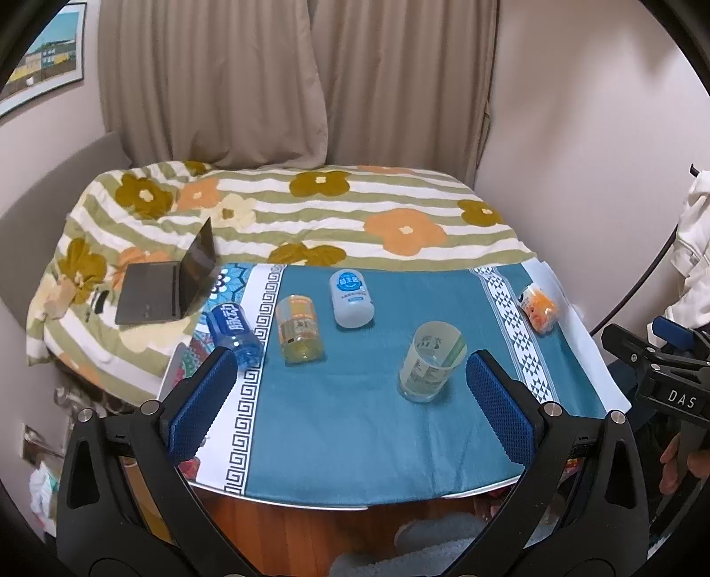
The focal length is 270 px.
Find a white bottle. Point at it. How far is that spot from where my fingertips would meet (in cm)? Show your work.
Where the fingertips would meet: pixel (353, 343), depth ≈ 13.1 cm
White bottle: pixel (353, 309), depth ≈ 38.7 cm
Forward = object depth - fingertip depth = 38.7 - 13.1 = 25.6 cm
Right of the fingertips ≈ 0.1 cm
Down from the fingertips ≈ 1.8 cm
Total distance = √(forward² + right² + down²) = √(25.6² + 0.1² + 1.8²) = 25.7 cm
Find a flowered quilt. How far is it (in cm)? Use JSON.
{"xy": [358, 217], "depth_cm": 98.7}
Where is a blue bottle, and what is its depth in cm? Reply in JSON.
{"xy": [230, 331], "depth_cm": 32.8}
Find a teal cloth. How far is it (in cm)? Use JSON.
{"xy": [336, 437], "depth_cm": 29.3}
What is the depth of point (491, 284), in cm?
51.0
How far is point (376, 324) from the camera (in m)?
0.428
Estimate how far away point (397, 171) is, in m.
1.317
